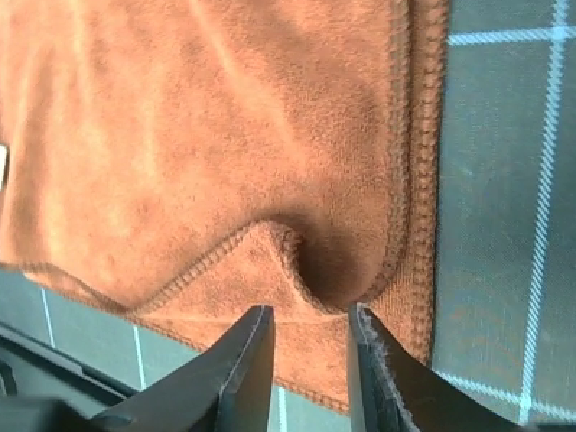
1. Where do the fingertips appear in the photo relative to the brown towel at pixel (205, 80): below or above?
Below.
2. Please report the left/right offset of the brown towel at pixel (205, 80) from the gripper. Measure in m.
Left: 0.041 metres.
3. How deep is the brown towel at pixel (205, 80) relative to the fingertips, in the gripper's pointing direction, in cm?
Roughly 10.7 centimetres.
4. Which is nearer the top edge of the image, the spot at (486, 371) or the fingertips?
The fingertips.
